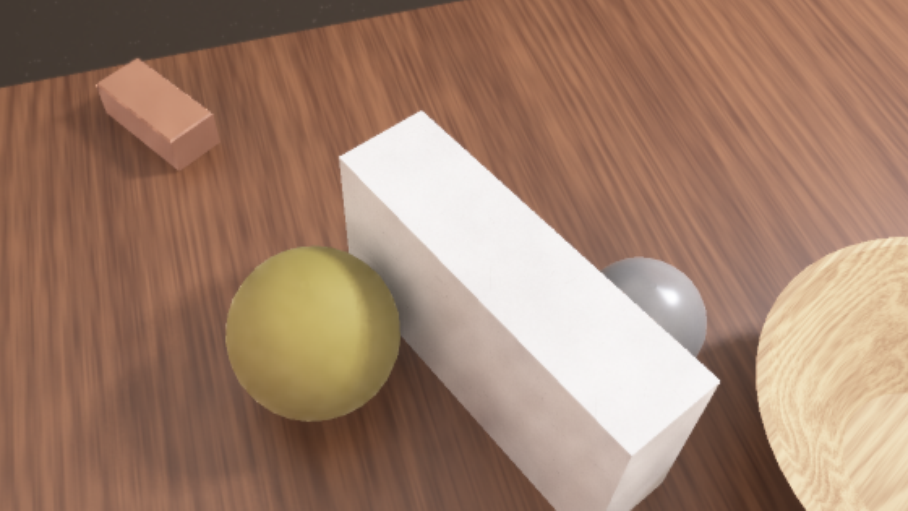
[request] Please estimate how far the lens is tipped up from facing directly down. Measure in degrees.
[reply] 36
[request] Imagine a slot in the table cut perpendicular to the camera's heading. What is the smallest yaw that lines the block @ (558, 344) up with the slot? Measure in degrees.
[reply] 50
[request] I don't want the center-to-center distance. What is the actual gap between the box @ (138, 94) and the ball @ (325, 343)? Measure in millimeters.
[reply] 86
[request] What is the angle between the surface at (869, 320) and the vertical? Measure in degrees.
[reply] 44
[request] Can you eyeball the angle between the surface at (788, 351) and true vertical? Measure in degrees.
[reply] 43
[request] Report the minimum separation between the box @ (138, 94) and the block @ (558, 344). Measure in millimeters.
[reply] 92
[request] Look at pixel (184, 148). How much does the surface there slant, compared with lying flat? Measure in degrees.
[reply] 90
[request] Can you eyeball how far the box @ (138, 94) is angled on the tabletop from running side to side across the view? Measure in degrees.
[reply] 41
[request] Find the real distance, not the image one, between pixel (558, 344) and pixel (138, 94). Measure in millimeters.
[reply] 221
